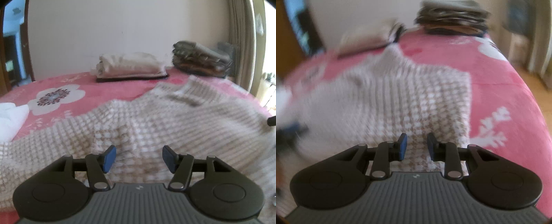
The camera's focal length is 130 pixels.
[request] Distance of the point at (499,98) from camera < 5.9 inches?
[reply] nope
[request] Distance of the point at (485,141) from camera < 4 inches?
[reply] nope
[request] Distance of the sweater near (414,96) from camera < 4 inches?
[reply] nope
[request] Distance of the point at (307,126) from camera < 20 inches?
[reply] yep
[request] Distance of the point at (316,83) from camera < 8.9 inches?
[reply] nope
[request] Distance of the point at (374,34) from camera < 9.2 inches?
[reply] nope
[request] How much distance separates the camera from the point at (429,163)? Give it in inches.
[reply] approx. 5.4 inches
